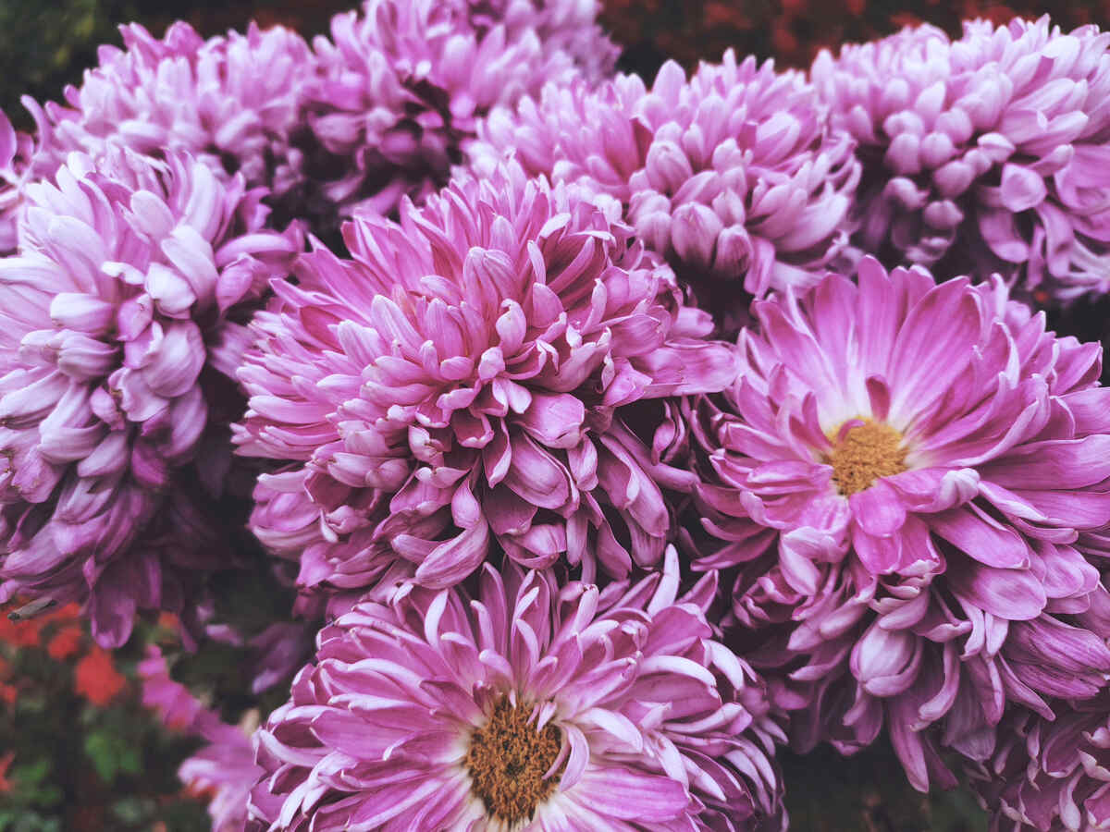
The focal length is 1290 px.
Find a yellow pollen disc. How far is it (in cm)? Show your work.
Location: (865, 456)
Edges: (832, 473), (900, 436)
Size in pixels = √((900 − 832)² + (473 − 436)²) = 77 px
True size ≈ 1.8 cm
Depth = focal length × true size / size in pixels = 1290 × 1.8 / 77 = 30.2 cm
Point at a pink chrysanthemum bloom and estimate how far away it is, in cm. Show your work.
Location: (472, 390)
Edges: (245, 453), (698, 311)
Size in pixels = √((698 − 245)² + (453 − 311)²) = 475 px
True size ≈ 9.9 cm
Depth = focal length × true size / size in pixels = 1290 × 9.9 / 475 = 26.9 cm
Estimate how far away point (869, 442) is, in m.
0.304
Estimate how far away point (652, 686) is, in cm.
26.6
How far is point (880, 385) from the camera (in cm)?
29.7
